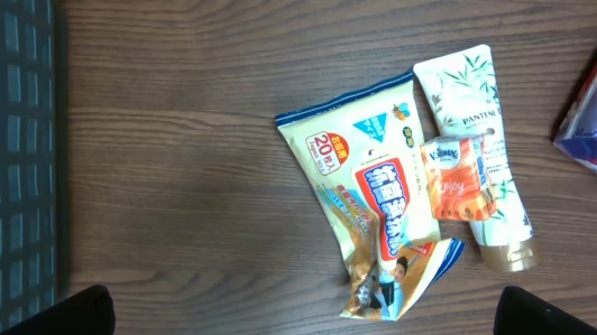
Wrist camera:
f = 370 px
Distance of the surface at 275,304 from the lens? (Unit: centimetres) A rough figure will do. 37
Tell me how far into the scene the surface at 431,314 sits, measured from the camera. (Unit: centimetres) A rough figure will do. 37
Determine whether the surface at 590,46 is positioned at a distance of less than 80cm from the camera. yep
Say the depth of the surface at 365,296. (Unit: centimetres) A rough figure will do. 33
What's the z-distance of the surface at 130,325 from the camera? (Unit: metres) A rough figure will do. 0.36
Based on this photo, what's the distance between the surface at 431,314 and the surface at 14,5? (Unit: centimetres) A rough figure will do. 45
